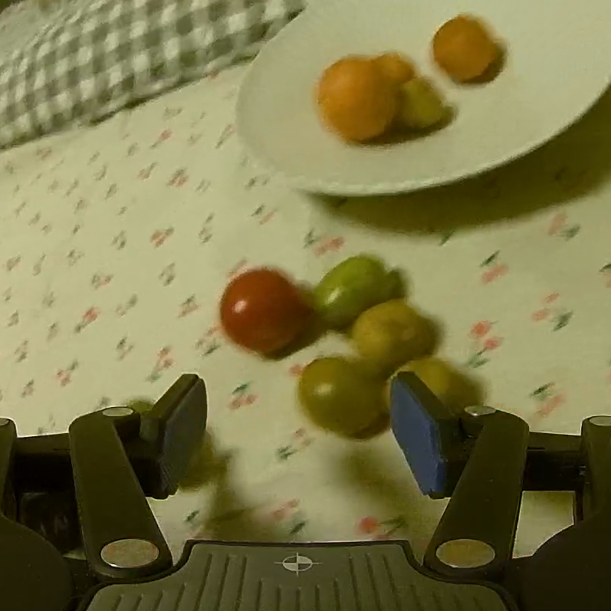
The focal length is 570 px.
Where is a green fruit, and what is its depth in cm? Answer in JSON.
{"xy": [351, 287], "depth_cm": 22.6}
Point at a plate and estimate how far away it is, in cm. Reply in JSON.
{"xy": [560, 21], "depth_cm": 26.2}
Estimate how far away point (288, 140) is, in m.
0.286
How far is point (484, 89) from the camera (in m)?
0.286
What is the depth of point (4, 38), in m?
0.766
